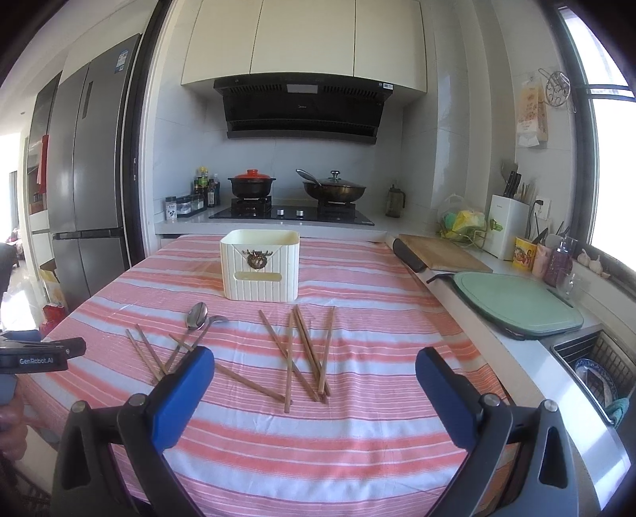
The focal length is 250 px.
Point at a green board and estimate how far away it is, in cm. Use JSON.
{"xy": [516, 302], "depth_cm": 40.1}
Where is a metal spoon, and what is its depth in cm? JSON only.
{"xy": [196, 316], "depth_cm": 41.0}
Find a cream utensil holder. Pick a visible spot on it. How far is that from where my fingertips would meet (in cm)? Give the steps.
Where the fingertips would meet: at (315, 342), depth ~ 12.9 cm
Cream utensil holder: at (259, 264), depth ~ 47.0 cm
Ahead = object depth - fingertip depth = 47.0 - 12.9 = 34.1 cm
Right of the fingertips ~ -10.8 cm
Down from the fingertips ~ -5.7 cm
Total distance = sqrt(ahead**2 + right**2 + down**2) = sqrt(34.1**2 + (-10.8)**2 + (-5.7)**2) = 36.2 cm
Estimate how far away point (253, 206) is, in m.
1.173
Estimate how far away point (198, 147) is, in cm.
124.6
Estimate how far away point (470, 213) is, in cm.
79.7
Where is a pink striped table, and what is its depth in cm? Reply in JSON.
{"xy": [357, 417], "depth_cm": 25.6}
